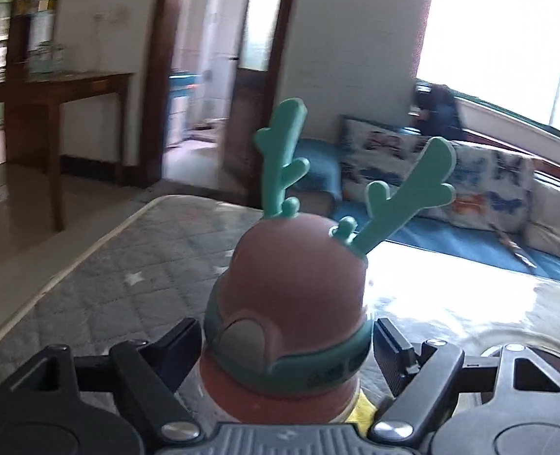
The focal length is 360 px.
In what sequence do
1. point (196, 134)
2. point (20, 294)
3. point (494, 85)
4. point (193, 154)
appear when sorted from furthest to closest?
point (196, 134) → point (193, 154) → point (494, 85) → point (20, 294)

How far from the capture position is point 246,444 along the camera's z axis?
0.180ft

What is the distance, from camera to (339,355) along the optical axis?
118 millimetres

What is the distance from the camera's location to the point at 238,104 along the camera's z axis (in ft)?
9.09

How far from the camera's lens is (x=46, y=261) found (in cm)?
146.9

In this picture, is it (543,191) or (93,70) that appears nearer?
(543,191)

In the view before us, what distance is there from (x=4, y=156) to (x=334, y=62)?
2.74 m

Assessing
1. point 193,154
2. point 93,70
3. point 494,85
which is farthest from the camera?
point 193,154

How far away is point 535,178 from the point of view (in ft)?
5.87

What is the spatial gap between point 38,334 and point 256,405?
0.877 feet

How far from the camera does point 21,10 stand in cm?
202.6

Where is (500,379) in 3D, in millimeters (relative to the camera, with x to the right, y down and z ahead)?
(50, 34, 66)

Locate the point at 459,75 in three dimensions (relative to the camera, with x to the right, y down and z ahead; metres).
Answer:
(1.407, -1.213, 2.447)

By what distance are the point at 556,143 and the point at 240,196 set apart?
2647 millimetres

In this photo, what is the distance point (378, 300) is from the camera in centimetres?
43.6

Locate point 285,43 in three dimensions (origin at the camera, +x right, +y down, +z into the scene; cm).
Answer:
(2.6, -106.5, 191.6)

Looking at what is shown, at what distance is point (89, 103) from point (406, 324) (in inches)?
97.79

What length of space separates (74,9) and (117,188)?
4.555 ft

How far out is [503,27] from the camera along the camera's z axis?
2.19m

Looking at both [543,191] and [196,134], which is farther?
[196,134]

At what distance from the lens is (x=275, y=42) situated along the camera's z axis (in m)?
1.93

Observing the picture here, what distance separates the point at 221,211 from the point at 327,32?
5.578 feet

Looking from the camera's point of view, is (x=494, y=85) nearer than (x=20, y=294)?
No
